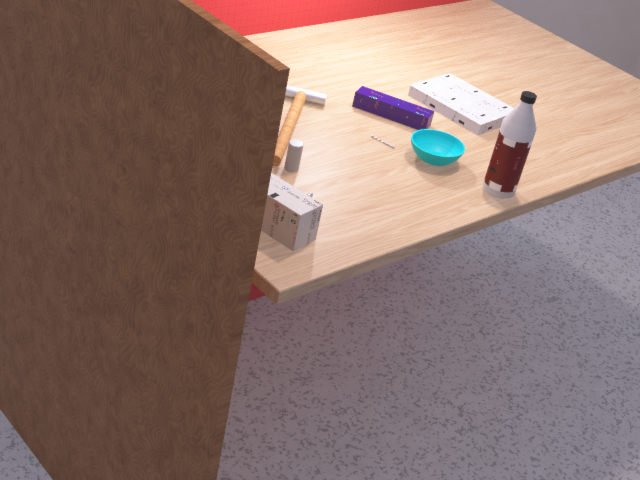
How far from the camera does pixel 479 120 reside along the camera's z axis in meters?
2.300

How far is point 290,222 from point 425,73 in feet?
2.984

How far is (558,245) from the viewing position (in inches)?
146.52

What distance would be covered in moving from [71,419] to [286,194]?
812mm

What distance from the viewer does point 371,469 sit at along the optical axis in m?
2.633

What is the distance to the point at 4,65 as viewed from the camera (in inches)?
80.67

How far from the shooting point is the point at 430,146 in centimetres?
219.1

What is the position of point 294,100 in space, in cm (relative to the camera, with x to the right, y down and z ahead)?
(-5.5, -30.3, 222.6)

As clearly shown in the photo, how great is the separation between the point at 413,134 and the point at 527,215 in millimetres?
1809

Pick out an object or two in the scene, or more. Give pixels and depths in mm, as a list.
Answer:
- box (392, 108): 2267 mm
- hammer (294, 115): 2164 mm

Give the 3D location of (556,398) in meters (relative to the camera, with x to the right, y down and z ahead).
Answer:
(0.694, 0.465, 3.003)

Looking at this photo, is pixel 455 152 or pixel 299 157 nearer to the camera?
pixel 299 157

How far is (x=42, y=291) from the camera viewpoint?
218.7cm

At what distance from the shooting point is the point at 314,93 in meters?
2.267

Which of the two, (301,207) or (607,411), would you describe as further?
(607,411)

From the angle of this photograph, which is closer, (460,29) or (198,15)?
(198,15)

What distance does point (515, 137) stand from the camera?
6.574 feet

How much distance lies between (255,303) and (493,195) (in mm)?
1207
